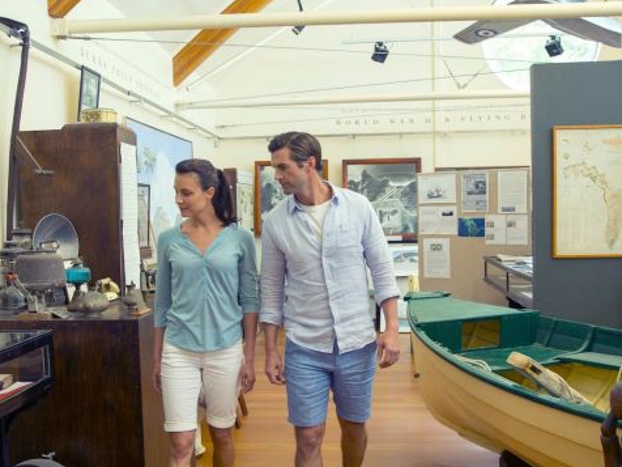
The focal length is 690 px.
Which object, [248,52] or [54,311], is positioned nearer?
[54,311]

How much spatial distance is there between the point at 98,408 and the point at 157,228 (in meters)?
3.50

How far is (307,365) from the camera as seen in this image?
107 inches

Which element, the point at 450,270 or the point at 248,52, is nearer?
the point at 450,270

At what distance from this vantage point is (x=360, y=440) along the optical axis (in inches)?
117

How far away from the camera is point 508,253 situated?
7.22 meters

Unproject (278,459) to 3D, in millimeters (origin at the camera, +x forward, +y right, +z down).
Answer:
(4015, -189, 1335)

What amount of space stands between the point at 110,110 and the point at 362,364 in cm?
232

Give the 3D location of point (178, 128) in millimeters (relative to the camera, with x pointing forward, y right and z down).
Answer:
(8566, -1651, -1296)

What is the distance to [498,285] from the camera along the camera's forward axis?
7046 mm

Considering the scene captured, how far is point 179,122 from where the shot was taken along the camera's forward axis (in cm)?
855

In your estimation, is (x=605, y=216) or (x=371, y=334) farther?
(x=605, y=216)

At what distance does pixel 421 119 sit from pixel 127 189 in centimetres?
718

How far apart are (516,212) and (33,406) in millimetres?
5492

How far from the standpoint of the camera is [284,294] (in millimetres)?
2864

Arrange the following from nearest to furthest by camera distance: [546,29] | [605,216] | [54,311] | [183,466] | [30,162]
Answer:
[183,466]
[54,311]
[30,162]
[605,216]
[546,29]

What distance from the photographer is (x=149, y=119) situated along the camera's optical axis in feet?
23.7

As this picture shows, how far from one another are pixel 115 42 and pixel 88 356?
3.87 metres

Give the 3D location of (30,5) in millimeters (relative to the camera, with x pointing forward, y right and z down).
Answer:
(4335, -1768, -1432)

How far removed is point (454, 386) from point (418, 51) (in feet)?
26.1

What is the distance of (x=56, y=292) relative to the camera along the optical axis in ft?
11.2

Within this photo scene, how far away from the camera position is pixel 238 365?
2742 millimetres

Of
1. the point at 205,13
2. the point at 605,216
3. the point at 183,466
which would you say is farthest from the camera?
the point at 205,13
